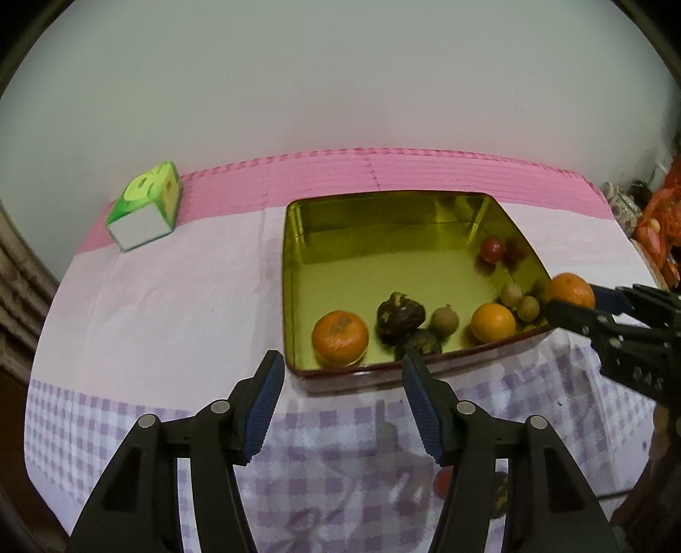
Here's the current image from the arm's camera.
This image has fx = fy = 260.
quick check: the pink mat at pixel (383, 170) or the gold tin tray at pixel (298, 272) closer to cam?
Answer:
The gold tin tray.
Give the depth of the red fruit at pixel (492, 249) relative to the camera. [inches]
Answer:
9.5 in.
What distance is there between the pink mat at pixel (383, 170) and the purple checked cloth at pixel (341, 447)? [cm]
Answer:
36.5 cm.
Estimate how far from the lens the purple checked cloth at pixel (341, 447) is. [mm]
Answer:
163 mm.
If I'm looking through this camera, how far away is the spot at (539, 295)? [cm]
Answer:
20.1 cm.
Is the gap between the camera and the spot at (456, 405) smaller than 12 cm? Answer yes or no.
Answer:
Yes.
